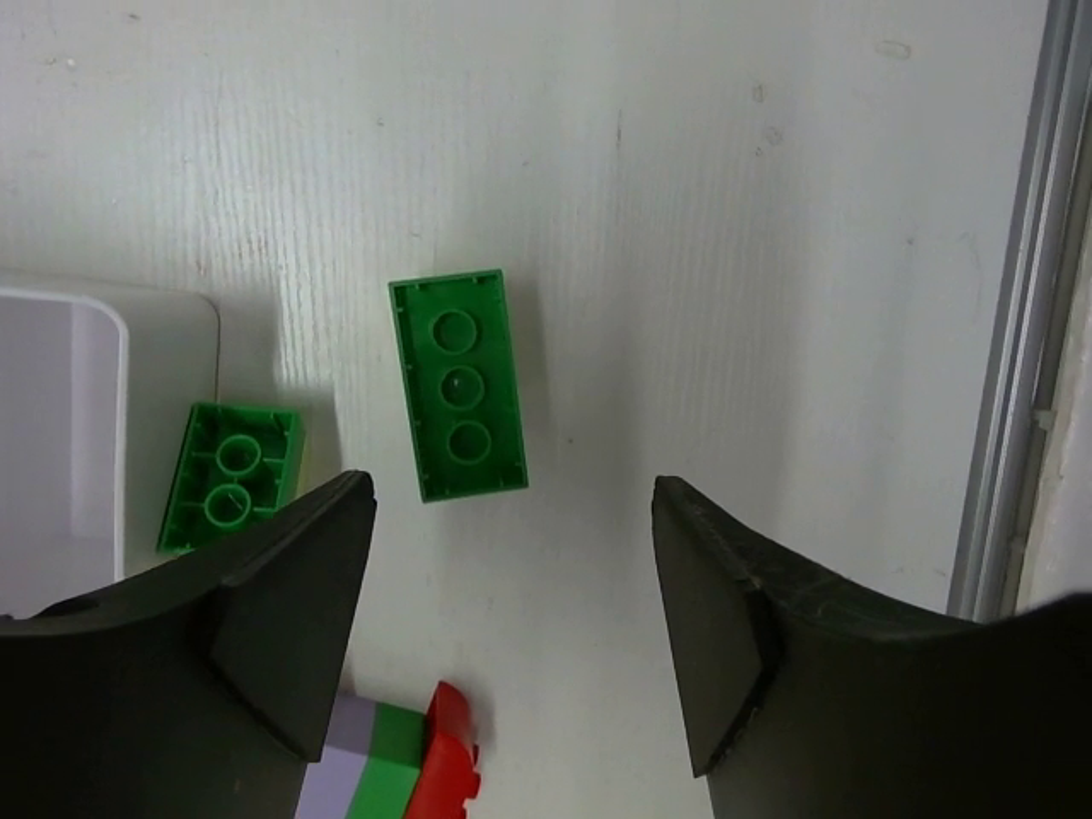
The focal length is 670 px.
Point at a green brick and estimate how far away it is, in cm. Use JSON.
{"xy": [396, 755], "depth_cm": 24.0}
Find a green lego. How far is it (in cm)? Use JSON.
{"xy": [449, 316], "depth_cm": 19.0}
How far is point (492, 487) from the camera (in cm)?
19.7
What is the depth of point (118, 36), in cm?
20.8
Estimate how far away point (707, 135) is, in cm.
23.5
